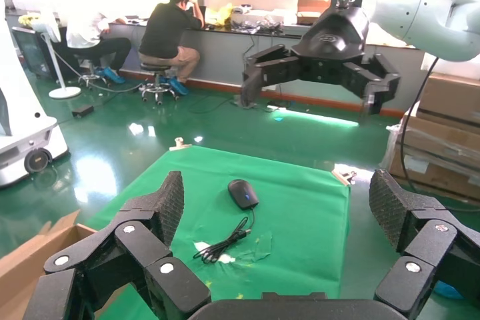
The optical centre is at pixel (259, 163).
Determine the vector, in cm, from the camera's origin to the black mouse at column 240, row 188, with components along x right, y down, z forward.
-5.0, 6.5, 76.1
